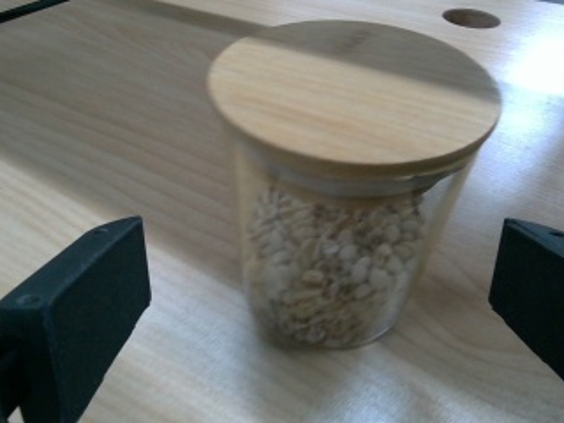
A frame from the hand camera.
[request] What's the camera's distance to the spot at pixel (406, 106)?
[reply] About 8.3 cm.
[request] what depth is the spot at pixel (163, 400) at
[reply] 11.8 cm or so.
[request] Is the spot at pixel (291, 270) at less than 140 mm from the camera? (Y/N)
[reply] Y
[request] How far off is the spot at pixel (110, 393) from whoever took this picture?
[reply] 12.0 cm.
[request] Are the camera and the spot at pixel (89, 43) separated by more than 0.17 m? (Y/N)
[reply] Y
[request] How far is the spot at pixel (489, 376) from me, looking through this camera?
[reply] Around 12.3 cm.
